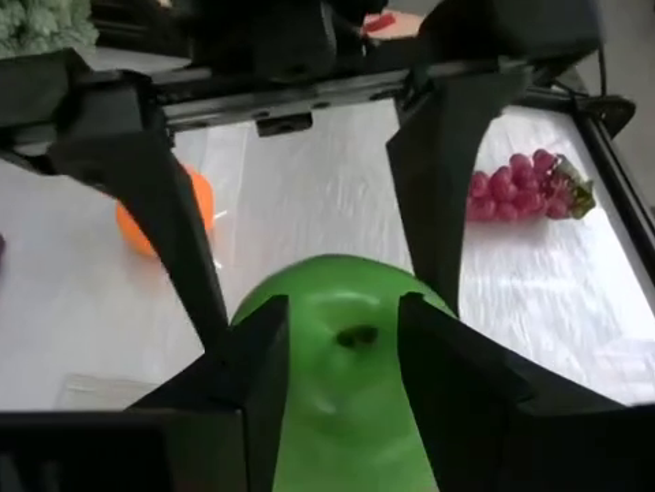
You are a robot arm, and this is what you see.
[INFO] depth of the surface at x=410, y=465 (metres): 0.115
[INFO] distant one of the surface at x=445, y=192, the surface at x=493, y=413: surface at x=445, y=192
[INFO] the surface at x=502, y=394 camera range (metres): 0.063
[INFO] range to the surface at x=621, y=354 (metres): 0.380
